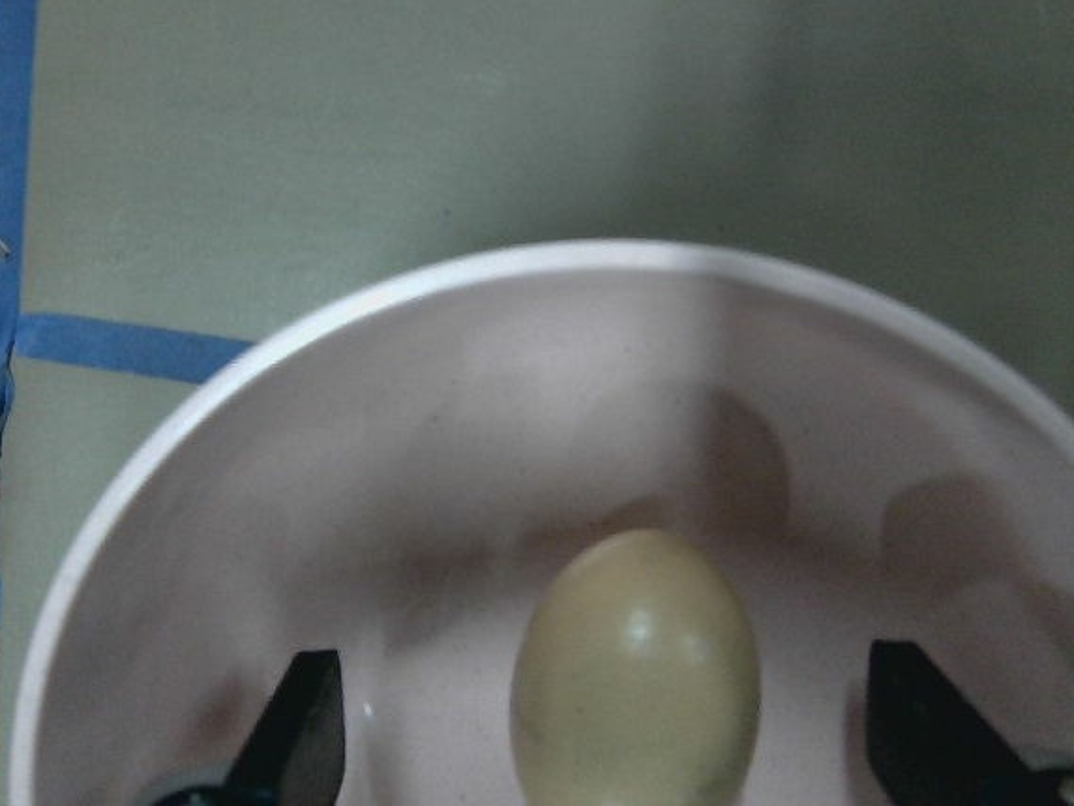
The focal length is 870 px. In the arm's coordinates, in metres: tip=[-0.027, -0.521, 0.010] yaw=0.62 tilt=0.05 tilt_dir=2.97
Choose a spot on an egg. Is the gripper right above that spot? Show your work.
Egg: pixel (634, 671)
Where the gripper would land: (599, 671)
Error right in the picture: about 0.005 m
Error up in the picture: about 0.009 m
Picture right, in the arm's axes = (cos(yaw), sin(yaw)) = (cos(0.62), sin(0.62)) = (0.814, 0.581)
Picture up, in the arm's axes = (-sin(yaw), cos(yaw)) = (-0.581, 0.814)
Move = error right * picture right + error up * picture up = 0.005 * (0.814, 0.581) + 0.009 * (-0.581, 0.814) = (-0.001, 0.010) m
Goal = tip + move = (-0.027, -0.521) + (-0.001, 0.010) = (-0.028, -0.511) m
Distance to move = sqrt((-0.001)^2 + 0.010^2) = 0.010 m
Lined up (within 0.02 m)? 0.010 < 0.02, so yes
